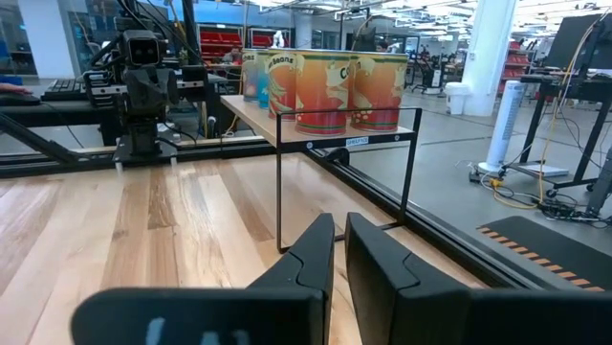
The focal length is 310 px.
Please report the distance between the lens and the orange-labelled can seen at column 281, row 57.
43.2cm

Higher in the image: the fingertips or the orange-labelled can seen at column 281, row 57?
The orange-labelled can seen at column 281, row 57

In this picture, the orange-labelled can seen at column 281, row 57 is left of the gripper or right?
Left

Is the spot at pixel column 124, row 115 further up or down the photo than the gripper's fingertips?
Up

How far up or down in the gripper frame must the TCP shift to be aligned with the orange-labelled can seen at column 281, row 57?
Up: 5.5cm

